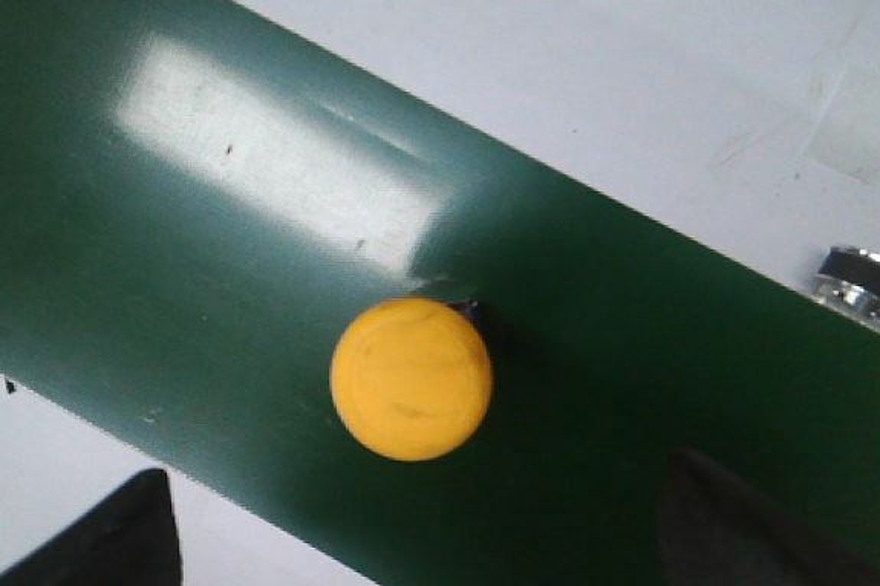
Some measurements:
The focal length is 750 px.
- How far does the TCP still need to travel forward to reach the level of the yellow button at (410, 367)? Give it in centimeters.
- 4.0 centimeters in the pointing direction.
